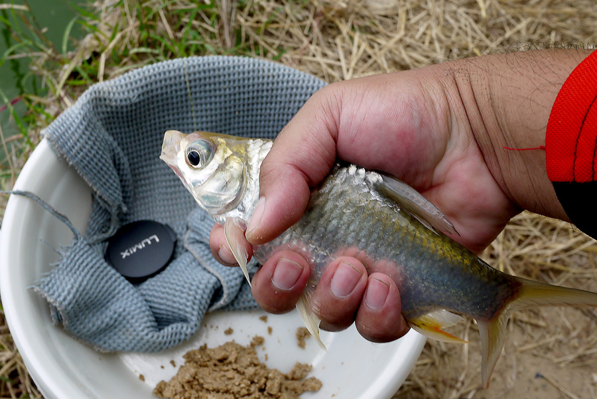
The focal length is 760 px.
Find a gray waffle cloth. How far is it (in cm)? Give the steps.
Location: (158, 193)
Opposite edges: (96, 348), (215, 56)
Span in the image = sqrt((215 - 96)**2 + (348 - 56)**2) = 315 px
Physical span ~ 20.6 cm
Distance from the camera = focal length * physical span / span in the image = 760 * 20.6 / 315 = 49.7 cm
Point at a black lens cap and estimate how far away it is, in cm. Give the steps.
Location: (140, 249)
Opposite edges: (109, 263), (175, 234)
Span in the image = sqrt((175 - 109)**2 + (263 - 234)**2) = 72 px
Physical span ~ 4.8 cm
Distance from the camera = focal length * physical span / span in the image = 760 * 4.8 / 72 = 50.7 cm
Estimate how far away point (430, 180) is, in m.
0.417
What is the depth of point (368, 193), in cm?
35.2
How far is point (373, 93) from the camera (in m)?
0.388
